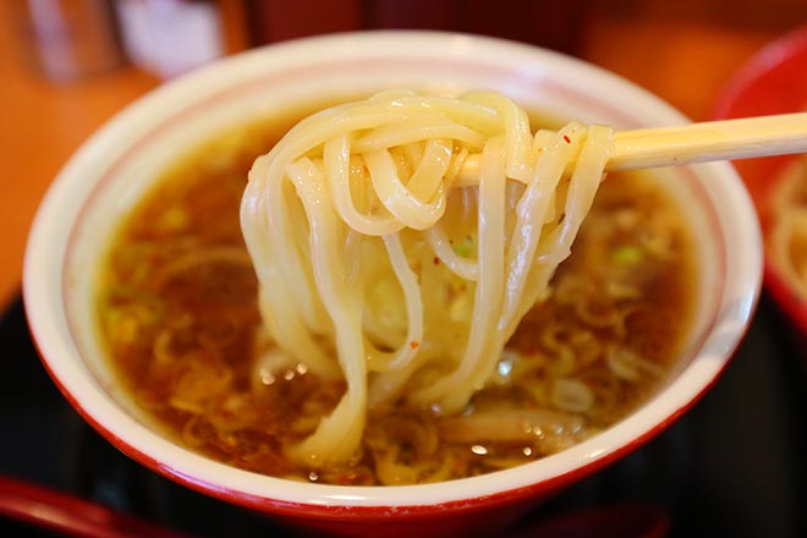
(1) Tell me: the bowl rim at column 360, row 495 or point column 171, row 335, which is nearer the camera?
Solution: The bowl rim at column 360, row 495 is nearer.
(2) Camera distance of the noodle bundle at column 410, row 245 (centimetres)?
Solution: That's 34.8 cm.
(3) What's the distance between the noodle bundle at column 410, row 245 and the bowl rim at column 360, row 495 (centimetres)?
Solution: Straight line: 6.7 cm.
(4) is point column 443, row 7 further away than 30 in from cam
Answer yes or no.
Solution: No.
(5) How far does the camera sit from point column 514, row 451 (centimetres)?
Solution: Point column 514, row 451 sits about 36.5 cm away.
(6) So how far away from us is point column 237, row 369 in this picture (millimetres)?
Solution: Looks like 394 mm.
